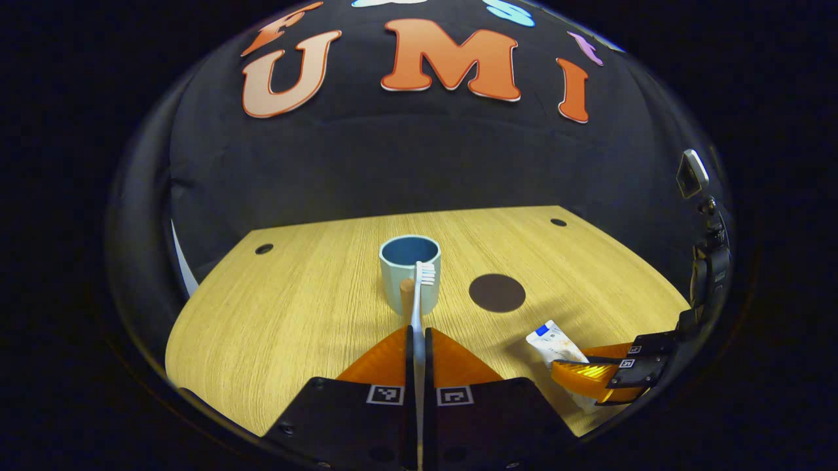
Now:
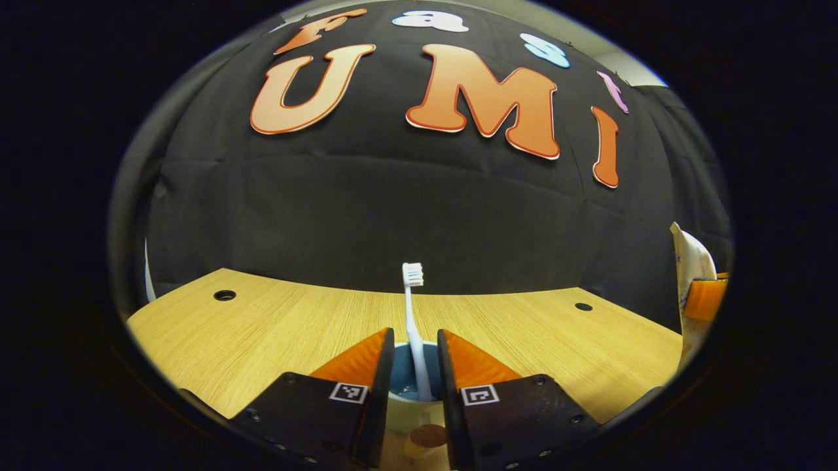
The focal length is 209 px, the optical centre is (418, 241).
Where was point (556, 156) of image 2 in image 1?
[518, 98]
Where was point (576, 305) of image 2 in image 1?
[552, 220]
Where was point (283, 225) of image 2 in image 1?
[299, 181]
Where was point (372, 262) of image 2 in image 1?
[375, 194]
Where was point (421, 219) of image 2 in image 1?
[407, 158]
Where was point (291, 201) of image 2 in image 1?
[302, 162]
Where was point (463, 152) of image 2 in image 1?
[433, 103]
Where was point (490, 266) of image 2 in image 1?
[469, 189]
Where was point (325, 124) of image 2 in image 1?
[316, 100]
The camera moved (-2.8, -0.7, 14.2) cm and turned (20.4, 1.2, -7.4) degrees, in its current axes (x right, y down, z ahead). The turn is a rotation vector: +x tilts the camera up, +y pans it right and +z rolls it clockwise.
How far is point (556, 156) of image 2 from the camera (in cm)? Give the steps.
In image 1: (518, 98)
Lens distortion: too large to triangulate
Depth by eye ≈ 41.0 cm
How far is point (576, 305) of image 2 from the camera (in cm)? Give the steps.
In image 1: (552, 220)
Lens distortion: too large to triangulate
Depth by eye ≈ 45.2 cm
